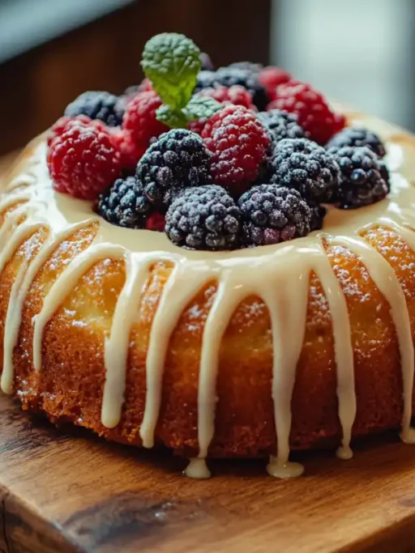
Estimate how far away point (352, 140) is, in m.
0.751
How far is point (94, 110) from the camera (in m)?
0.760
